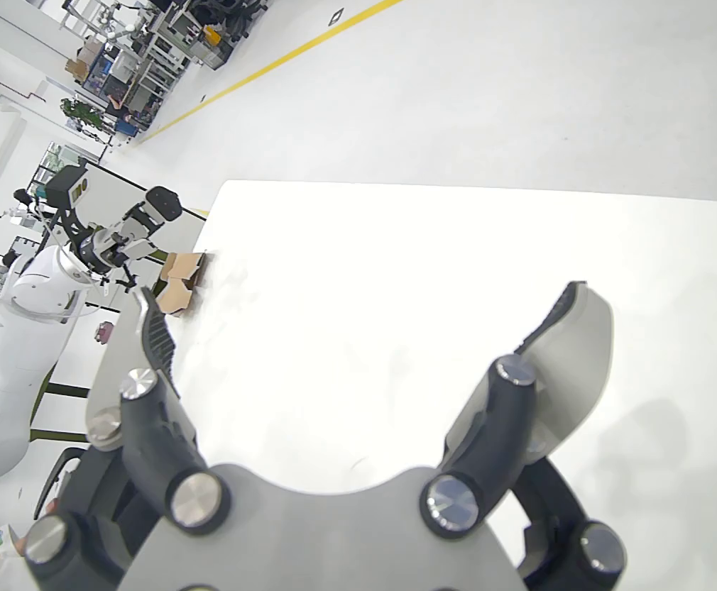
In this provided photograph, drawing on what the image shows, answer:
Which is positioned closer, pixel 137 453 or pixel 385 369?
pixel 137 453

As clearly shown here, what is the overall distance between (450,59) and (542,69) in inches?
17.08

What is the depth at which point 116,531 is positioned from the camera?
0.227 feet

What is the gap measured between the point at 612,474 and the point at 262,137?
256.7cm

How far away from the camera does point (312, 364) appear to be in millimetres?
422

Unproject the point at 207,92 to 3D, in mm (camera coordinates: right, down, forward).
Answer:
(-1839, -2449, 3707)

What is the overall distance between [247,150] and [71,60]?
180.34 inches

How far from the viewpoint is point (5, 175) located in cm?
441.6

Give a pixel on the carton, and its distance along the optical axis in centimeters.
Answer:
(181, 282), 71.3 centimeters

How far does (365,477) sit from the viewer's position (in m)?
0.332

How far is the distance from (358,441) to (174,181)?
3920mm

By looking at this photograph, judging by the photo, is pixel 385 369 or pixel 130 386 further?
pixel 385 369

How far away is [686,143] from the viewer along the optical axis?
722 mm

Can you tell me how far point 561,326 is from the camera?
8.3 cm

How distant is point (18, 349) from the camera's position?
18.34 inches

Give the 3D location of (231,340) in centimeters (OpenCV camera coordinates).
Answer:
(-21.7, 7.6, 56.2)

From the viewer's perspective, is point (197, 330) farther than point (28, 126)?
No

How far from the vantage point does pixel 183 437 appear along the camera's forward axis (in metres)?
0.073
